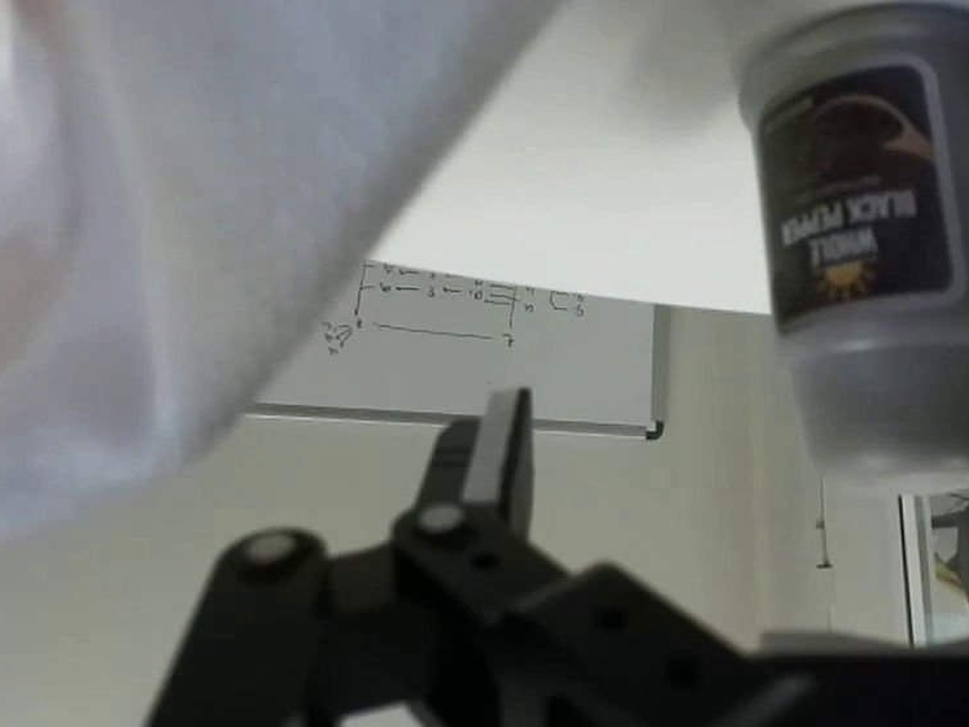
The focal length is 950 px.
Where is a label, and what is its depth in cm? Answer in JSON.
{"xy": [852, 166], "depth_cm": 14.5}
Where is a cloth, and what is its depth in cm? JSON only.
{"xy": [276, 1], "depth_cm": 7.3}
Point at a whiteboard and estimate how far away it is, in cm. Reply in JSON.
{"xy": [432, 339], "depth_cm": 139.4}
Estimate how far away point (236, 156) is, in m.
0.074
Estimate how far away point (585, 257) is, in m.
0.265
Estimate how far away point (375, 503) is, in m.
1.322
